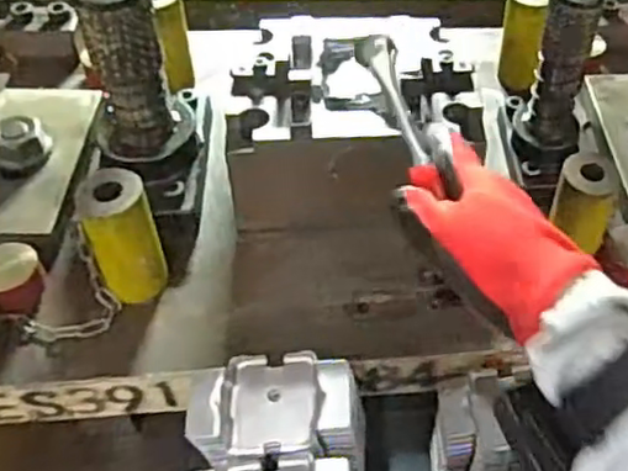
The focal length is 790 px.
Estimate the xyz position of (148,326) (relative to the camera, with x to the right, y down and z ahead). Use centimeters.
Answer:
(-10.8, 5.9, 57.4)

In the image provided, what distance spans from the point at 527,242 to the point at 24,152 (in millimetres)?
407

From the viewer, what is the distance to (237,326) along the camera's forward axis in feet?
1.860

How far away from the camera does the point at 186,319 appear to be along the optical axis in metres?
0.573

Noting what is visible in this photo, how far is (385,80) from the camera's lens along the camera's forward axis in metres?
0.509

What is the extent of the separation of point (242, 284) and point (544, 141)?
0.258 m

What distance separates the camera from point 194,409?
0.482 meters

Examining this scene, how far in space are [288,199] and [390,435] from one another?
0.673 ft

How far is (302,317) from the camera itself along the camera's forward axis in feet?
1.866

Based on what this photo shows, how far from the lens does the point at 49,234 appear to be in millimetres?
601

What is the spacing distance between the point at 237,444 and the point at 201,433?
0.068 ft

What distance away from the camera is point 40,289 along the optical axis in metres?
0.590

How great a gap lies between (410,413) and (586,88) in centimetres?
32.0

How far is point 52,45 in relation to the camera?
0.748 meters

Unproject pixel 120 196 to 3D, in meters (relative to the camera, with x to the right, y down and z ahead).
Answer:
(-0.118, -0.026, 0.524)

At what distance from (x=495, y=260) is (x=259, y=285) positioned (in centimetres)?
24.9

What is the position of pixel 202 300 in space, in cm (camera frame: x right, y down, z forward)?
(-7.4, 4.3, 58.4)

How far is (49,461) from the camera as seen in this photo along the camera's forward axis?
25.71 inches
